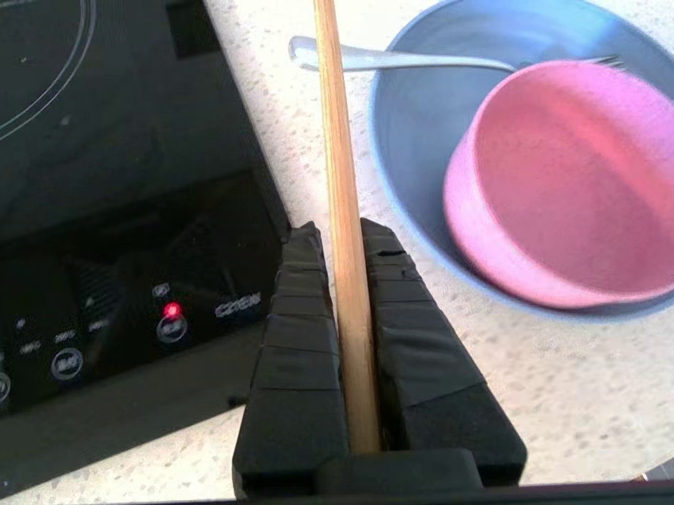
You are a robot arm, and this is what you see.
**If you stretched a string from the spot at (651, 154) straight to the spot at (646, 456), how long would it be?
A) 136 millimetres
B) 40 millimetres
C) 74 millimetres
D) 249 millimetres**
A) 136 millimetres

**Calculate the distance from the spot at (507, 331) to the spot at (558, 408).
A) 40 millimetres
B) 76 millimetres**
A) 40 millimetres

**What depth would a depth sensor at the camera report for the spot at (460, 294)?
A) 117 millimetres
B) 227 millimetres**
B) 227 millimetres

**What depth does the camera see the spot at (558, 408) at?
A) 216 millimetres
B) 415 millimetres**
A) 216 millimetres

